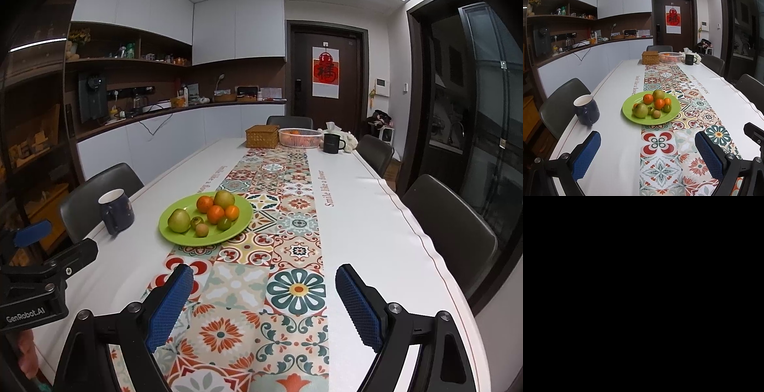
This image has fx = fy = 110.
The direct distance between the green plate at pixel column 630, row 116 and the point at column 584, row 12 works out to 229.0 cm.
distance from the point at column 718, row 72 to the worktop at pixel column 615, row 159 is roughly 93.9 cm
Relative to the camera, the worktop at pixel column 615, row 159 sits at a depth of 26.1 cm.
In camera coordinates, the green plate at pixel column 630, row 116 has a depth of 38.2 cm.
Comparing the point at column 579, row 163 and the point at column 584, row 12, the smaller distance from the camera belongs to the point at column 579, row 163.
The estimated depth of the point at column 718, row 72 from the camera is 78.2 cm.
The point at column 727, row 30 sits 130.9 cm from the camera.
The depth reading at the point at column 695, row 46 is 209.6 cm.
